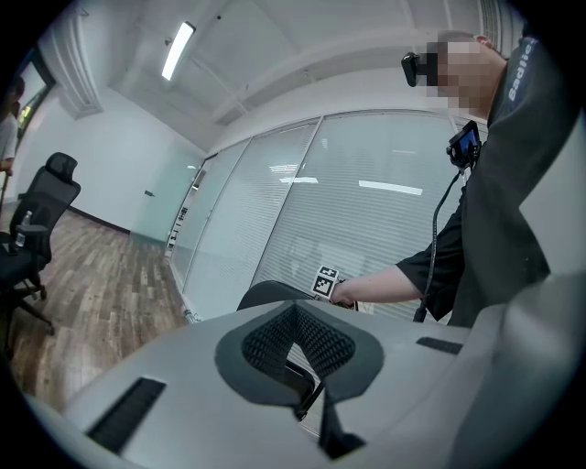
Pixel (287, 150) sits 1.177 meters from the camera.
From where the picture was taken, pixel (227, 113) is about 2.508 meters away.
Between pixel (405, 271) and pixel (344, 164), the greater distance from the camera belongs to pixel (344, 164).
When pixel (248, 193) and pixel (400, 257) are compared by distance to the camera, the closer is pixel (400, 257).
